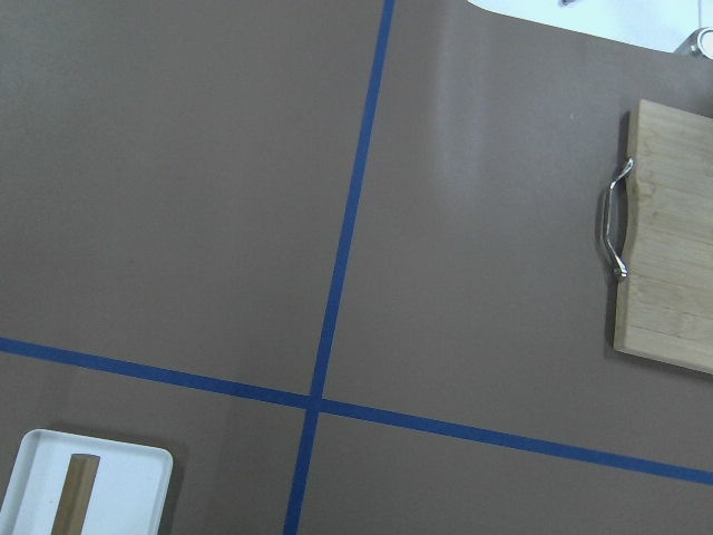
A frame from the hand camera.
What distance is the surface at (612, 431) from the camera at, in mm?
Roughly 411 mm from the viewpoint.

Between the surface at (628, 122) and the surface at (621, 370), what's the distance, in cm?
The distance is about 23.4 cm.

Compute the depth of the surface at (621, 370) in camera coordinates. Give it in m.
0.425 m from the camera.

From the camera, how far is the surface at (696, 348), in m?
Its depth is about 0.421 m.

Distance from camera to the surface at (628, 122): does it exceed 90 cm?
no

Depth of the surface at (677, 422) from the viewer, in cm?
Maybe 41.8 cm.

